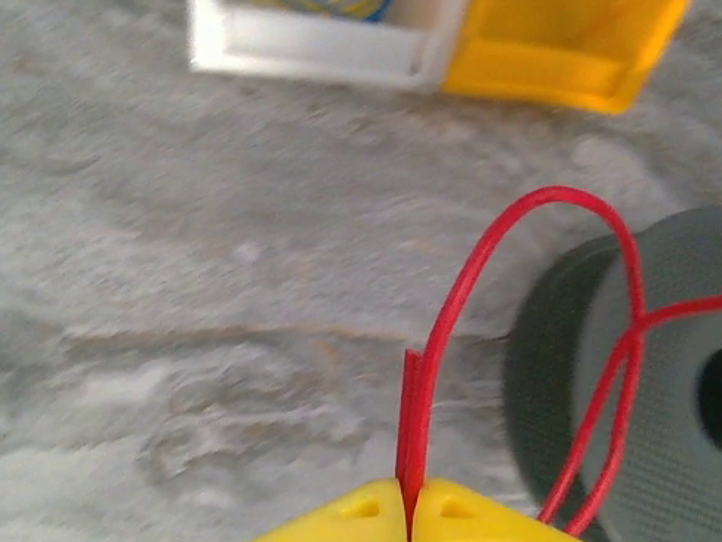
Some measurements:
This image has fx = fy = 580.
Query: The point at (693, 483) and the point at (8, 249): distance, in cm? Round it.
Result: ~33 cm
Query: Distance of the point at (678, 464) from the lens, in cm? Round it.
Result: ~26 cm
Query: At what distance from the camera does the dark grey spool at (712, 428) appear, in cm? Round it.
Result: ~30 cm
